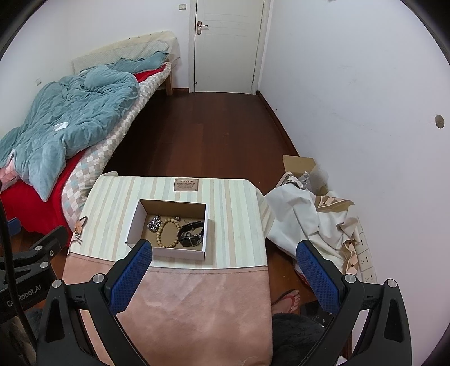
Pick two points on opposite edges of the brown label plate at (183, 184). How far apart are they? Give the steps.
True span ≈ 7.5 cm
Opposite edges: (174, 185), (198, 185)
Apparent span = 198 - 174 = 24 px
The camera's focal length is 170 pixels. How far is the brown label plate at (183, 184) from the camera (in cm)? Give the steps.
Distance from the camera = focal length · true span / apparent span = 170 · 7.5 / 24 = 53.1 cm
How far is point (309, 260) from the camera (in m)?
0.089
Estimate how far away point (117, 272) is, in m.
0.070
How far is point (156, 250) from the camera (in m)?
0.343
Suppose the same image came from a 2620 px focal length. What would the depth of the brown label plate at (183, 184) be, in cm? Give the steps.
Distance from the camera = focal length · true span / apparent span = 2620 · 7.5 / 24 = 818.8 cm
